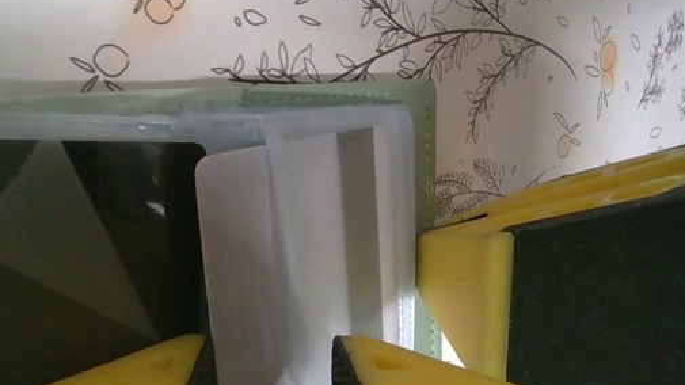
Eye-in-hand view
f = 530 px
Relative to the gripper, where exactly is the whitish card at (274,260): left/right, above/below, ahead/behind? Use cm.
Left by 0.0 centimeters, up by 1.3 centimeters, forward by 1.1 centimeters
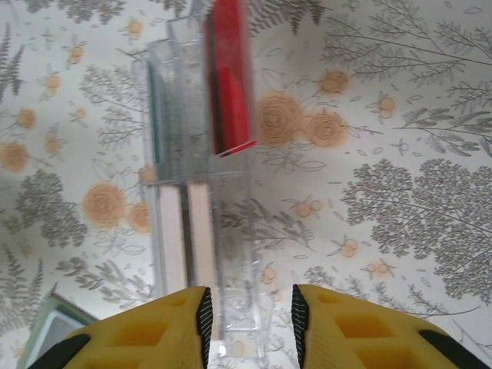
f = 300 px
Relative to the gripper, where exactly is the teal card at (156,114): left/right, above/below, ahead/behind?
A) left by 8.1 centimeters, up by 1.5 centimeters, forward by 19.8 centimeters
B) right by 8.1 centimeters, up by 1.5 centimeters, forward by 19.8 centimeters
A)
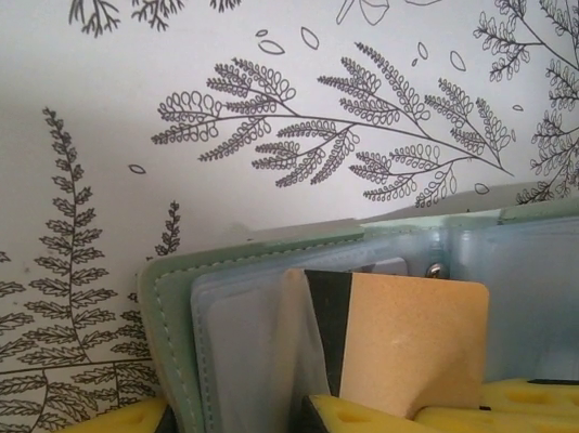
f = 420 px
Relative to the gripper, where exactly is the sage-green card holder at (168,324): left/right, above/below, ahead/behind?
A) left by 1.6 centimeters, down by 2.2 centimeters, forward by 0.3 centimeters
B) left by 1.6 centimeters, up by 2.2 centimeters, forward by 0.3 centimeters
B)
